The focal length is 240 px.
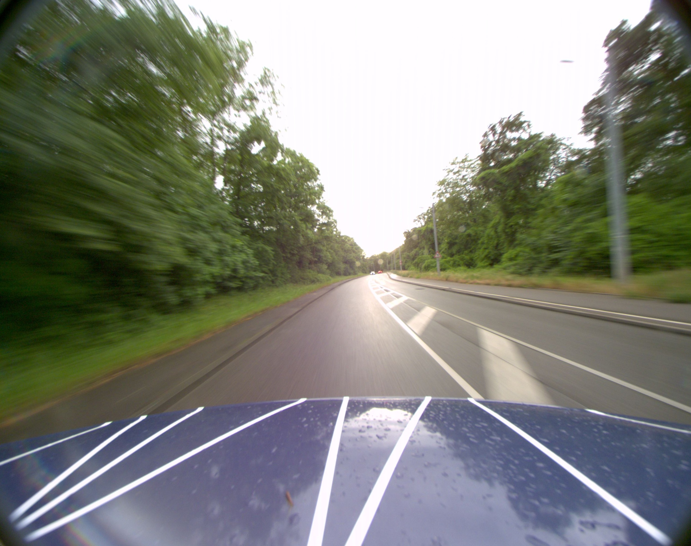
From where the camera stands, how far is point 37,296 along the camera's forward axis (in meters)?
4.55

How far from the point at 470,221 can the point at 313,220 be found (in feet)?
71.9

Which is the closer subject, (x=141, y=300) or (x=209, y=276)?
(x=141, y=300)

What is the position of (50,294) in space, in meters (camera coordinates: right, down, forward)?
(-5.77, 0.37, 4.72)

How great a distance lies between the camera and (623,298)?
8334mm

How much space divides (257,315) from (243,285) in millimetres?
7026

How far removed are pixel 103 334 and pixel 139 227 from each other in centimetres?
342

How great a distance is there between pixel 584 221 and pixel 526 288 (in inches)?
160

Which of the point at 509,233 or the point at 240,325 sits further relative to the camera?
the point at 509,233

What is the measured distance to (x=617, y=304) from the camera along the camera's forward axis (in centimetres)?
814

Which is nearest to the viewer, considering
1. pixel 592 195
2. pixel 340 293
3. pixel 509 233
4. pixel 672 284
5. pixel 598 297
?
pixel 672 284

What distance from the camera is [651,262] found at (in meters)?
10.0

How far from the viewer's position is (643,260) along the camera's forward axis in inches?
389

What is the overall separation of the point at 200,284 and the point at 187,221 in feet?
8.89

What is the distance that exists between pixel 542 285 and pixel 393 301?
24.5ft

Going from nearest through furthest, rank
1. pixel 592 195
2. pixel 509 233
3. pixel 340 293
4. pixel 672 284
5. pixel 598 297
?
pixel 672 284 < pixel 598 297 < pixel 592 195 < pixel 340 293 < pixel 509 233

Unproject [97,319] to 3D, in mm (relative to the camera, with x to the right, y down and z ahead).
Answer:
(-6556, 1153, 6372)

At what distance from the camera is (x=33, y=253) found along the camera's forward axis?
555 cm

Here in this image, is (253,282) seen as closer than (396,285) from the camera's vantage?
Yes

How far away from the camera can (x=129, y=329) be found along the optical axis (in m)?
6.68

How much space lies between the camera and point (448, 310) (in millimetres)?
9591

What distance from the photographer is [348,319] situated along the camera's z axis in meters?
8.78

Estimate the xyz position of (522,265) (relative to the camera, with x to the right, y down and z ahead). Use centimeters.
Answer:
(1385, -77, 1914)
